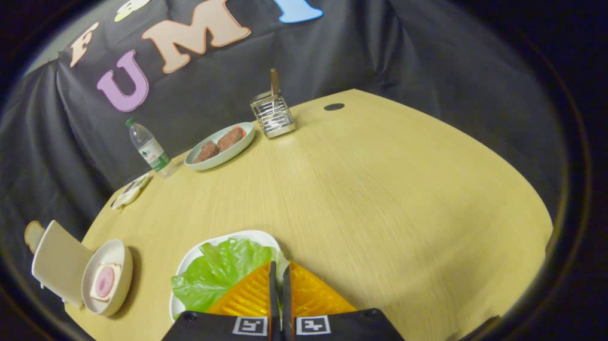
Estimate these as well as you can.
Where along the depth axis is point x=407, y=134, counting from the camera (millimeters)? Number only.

309

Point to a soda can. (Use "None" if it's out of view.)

None

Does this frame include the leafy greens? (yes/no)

Yes

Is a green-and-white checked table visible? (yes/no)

No

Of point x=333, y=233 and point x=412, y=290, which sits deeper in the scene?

point x=333, y=233

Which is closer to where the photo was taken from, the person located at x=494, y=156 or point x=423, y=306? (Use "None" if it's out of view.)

None

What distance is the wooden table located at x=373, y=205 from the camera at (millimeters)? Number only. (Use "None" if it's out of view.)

209

